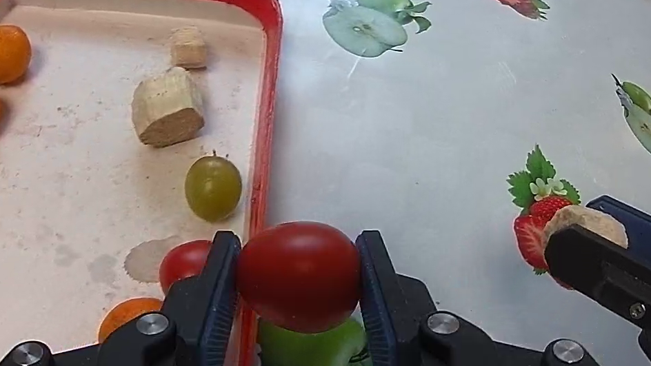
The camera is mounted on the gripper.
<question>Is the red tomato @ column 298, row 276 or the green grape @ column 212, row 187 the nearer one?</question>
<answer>Should be the red tomato.</answer>
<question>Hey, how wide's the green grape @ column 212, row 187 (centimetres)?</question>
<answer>roughly 2.5 centimetres</answer>
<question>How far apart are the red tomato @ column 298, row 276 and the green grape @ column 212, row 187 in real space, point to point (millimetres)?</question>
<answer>~85 millimetres</answer>
